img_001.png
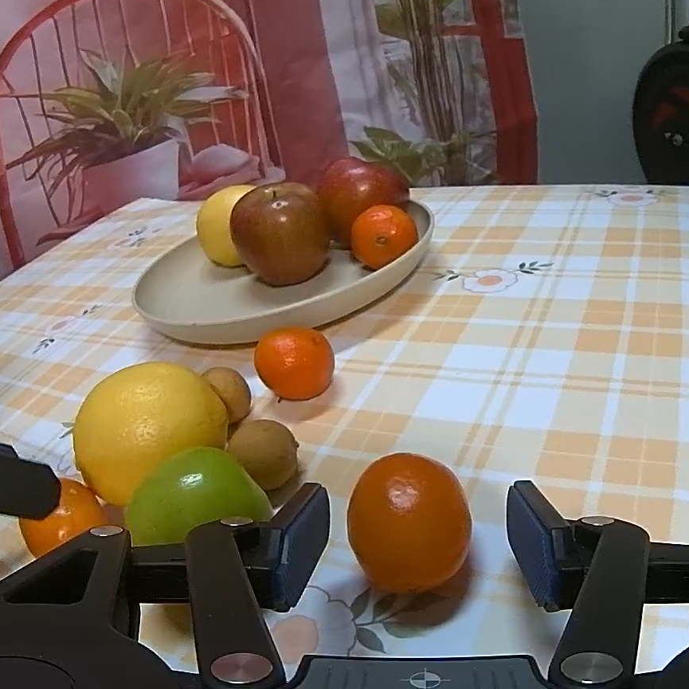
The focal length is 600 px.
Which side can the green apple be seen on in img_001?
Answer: left
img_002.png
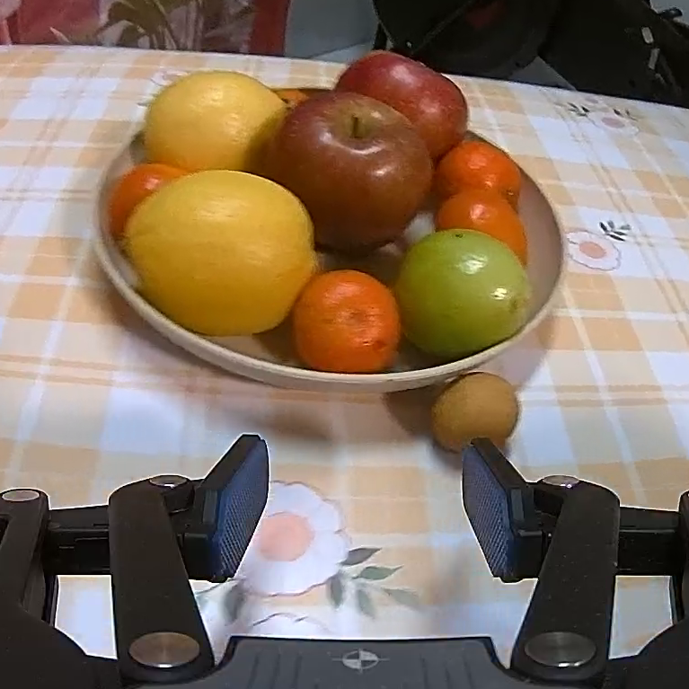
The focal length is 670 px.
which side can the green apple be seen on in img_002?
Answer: right
